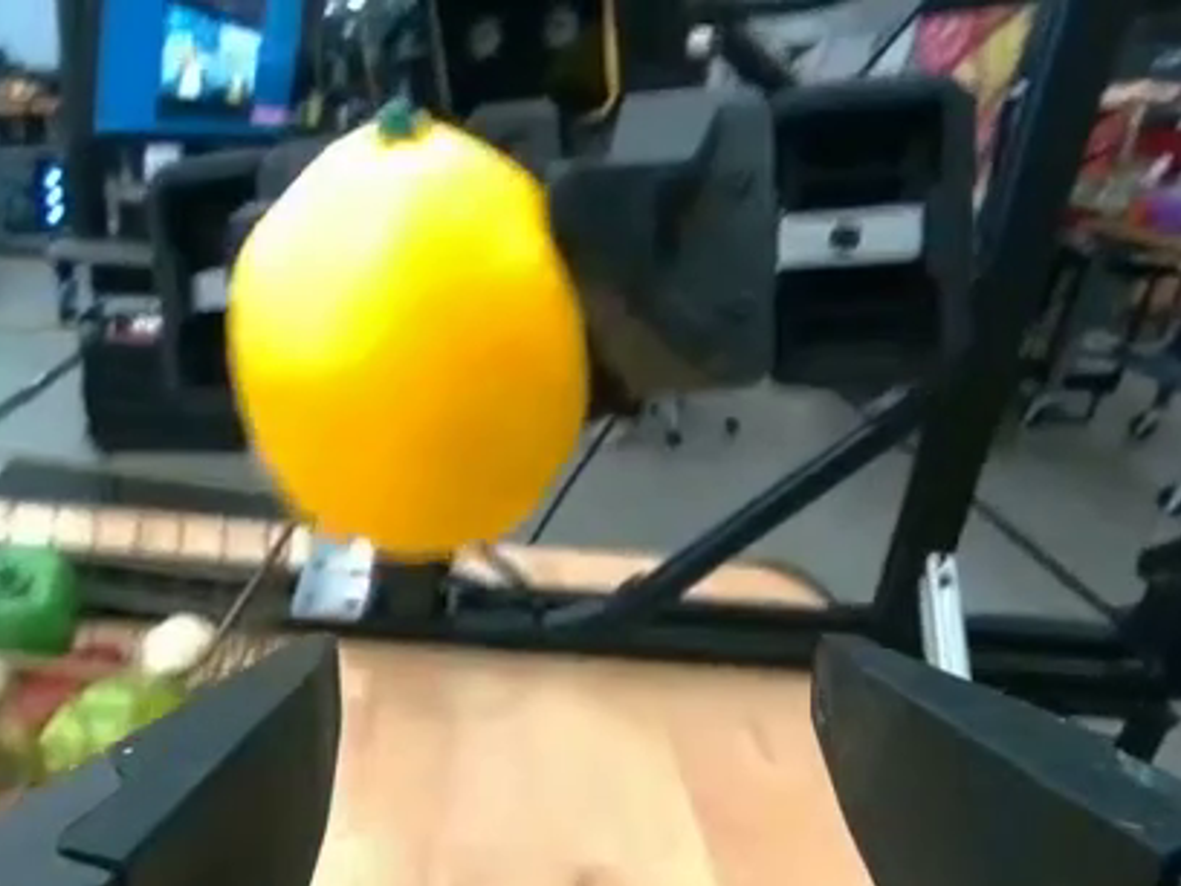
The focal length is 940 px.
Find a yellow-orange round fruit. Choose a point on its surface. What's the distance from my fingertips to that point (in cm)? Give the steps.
Where the fingertips would meet: pixel (581, 695), depth ≈ 11.0 cm
Yellow-orange round fruit: pixel (406, 317), depth ≈ 12.1 cm
Ahead = object depth − fingertip depth = 12.1 − 11.0 = 1.1 cm
Right of the fingertips ≈ -2.1 cm
Down from the fingertips ≈ -4.7 cm
Distance = √(ahead² + right² + down²) = √(1.1² + (-2.1)² + (-4.7)²) = 5.3 cm
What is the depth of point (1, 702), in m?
0.508
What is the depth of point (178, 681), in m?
0.538
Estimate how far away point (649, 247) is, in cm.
16.2
